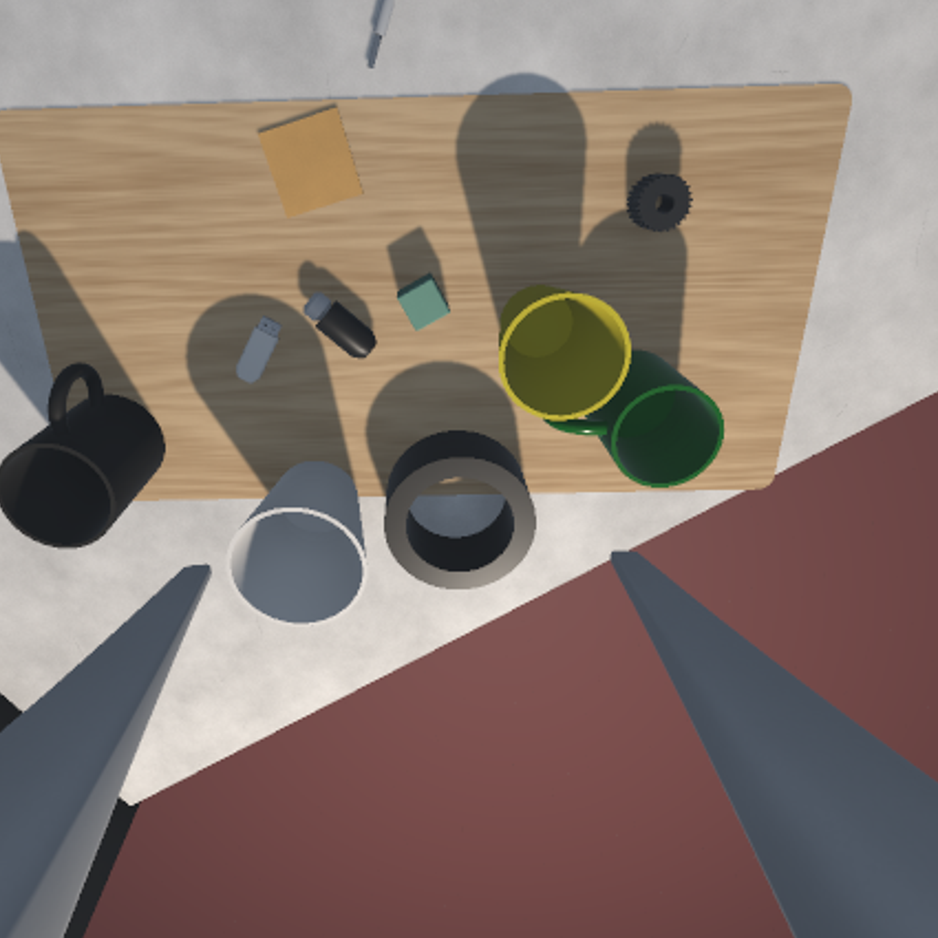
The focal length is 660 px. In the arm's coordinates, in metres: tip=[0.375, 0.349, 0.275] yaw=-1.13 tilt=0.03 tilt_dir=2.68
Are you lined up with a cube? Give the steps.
Cube: pixel (422, 301)
Spot straight below the gripper: (413, 306)
Error right in the image: about 0.006 m
Error up in the image: about 0.004 m
Image right, in the arm's axes = (cos(yaw), sin(yaw)) = (cos(-1.13), sin(-1.13)) = (0.427, -0.904)
Image up, in the arm's axes = (-sin(yaw), cos(yaw)) = (0.904, 0.427)
Move = error right * image right + error up * image up = 0.006 * (0.427, -0.904) + 0.004 * (0.904, 0.427) = (0.006, -0.004) m
New position = tip + move = (0.375, 0.349) + (0.006, -0.004) = (0.381, 0.345) m
Length of the move = sqrt(0.006^2 + (-0.004)^2) = 0.007 m
Lined up (within 0.02 m)? 0.007 < 0.02, so yes
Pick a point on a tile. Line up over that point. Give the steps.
Tile: pixel (312, 162)
Spot straight below the gripper: (413, 306)
Error right in the image: about -0.061 m
Error up in the image: about 0.089 m
Image right, in the arm's axes = (cos(yaw), sin(yaw)) = (cos(-1.13), sin(-1.13)) = (0.427, -0.904)
Image up, in the arm's axes = (-sin(yaw), cos(yaw)) = (0.904, 0.427)
Move = error right * image right + error up * image up = -0.061 * (0.427, -0.904) + 0.089 * (0.904, 0.427) = (0.054, 0.093) m
New position = tip + move = (0.375, 0.349) + (0.054, 0.093) = (0.429, 0.442) m
Length of the move = sqrt(0.054^2 + 0.093^2) = 0.108 m
Lined up before moving (within 0.02 m)? 0.108 >= 0.02, so no
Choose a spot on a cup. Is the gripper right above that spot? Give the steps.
Cup: pixel (561, 352)
Spot straight below the gripper: (413, 306)
Error right in the image: about 0.101 m
Error up in the image: about -0.038 m
Image right, in the arm's axes = (cos(yaw), sin(yaw)) = (cos(-1.13), sin(-1.13)) = (0.427, -0.904)
Image up, in the arm's axes = (-sin(yaw), cos(yaw)) = (0.904, 0.427)
Move = error right * image right + error up * image up = 0.101 * (0.427, -0.904) + (-0.038) * (0.904, 0.427) = (0.009, -0.108) m
New position = tip + move = (0.375, 0.349) + (0.009, -0.108) = (0.384, 0.241) m
Length of the move = sqrt(0.009^2 + (-0.108)^2) = 0.108 m
Lined up (within 0.02 m)? 0.108 >= 0.02, so no
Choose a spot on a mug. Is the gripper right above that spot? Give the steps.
Mug: pixel (656, 427)
Spot straight below the gripper: (413, 306)
Error right in the image: about 0.174 m
Error up in the image: about -0.097 m
Image right, in the arm's axes = (cos(yaw), sin(yaw)) = (cos(-1.13), sin(-1.13)) = (0.427, -0.904)
Image up, in the arm's axes = (-sin(yaw), cos(yaw)) = (0.904, 0.427)
Move = error right * image right + error up * image up = 0.174 * (0.427, -0.904) + (-0.097) * (0.904, 0.427) = (-0.013, -0.199) m
New position = tip + move = (0.375, 0.349) + (-0.013, -0.199) = (0.362, 0.150) m
Length of the move = sqrt((-0.013)^2 + (-0.199)^2) = 0.199 m
Lined up (within 0.02 m)? 0.199 >= 0.02, so no
